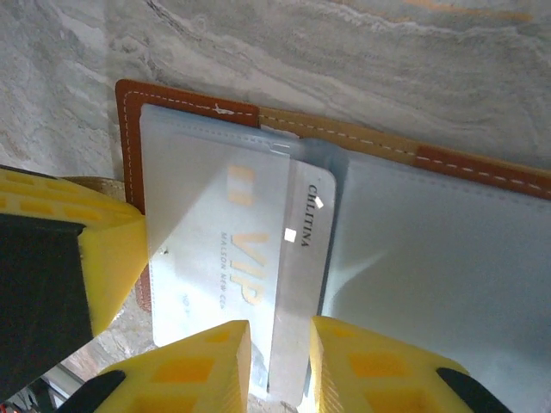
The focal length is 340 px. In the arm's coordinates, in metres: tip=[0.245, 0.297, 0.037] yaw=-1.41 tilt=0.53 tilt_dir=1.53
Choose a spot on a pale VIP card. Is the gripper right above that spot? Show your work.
Pale VIP card: at (232, 258)
Spot straight below the gripper: (296, 314)
Error right in the image ≈ -0.022 m
Error up in the image ≈ 0.014 m
Image right, in the arm's axes = (cos(yaw), sin(yaw)) = (cos(-1.41), sin(-1.41)) = (0.160, -0.987)
Image up, in the arm's axes = (-sin(yaw), cos(yaw)) = (0.987, 0.160)
Move = error right · image right + error up · image up = -0.022 · (0.160, -0.987) + 0.014 · (0.987, 0.160) = (0.010, 0.024) m
Target = tip + move = (0.245, 0.297) + (0.010, 0.024) = (0.255, 0.321) m
Distance to move = √(0.010² + 0.024²) = 0.026 m
Lined up (within 0.02 m)? 0.026 ≥ 0.02, so no
